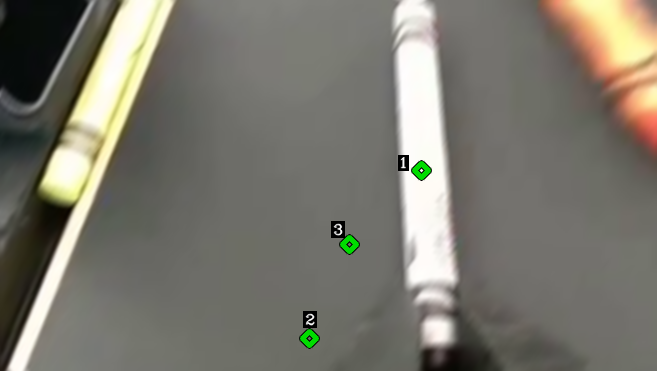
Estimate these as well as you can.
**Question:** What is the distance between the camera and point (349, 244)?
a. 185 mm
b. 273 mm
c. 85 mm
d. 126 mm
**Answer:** d.

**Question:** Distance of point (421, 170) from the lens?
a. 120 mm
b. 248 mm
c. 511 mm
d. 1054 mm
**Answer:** a.

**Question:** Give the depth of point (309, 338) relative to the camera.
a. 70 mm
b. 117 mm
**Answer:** b.

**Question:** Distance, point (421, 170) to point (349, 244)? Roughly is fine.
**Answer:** 20 mm

